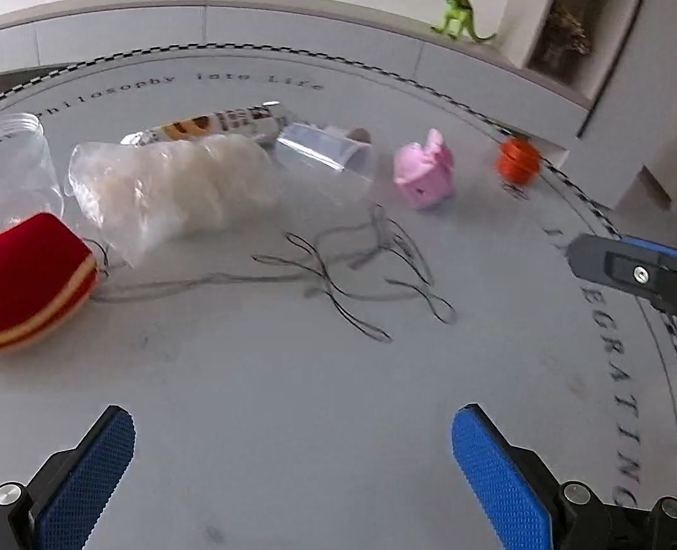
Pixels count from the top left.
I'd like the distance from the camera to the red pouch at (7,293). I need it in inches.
4.8 in.
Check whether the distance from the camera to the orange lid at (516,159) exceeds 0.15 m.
Yes.
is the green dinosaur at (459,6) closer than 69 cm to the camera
No.
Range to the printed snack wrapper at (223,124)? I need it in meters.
0.242 m.
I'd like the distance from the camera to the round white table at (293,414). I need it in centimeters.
15.0 cm.
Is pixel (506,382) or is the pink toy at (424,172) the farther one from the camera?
The pink toy at (424,172).
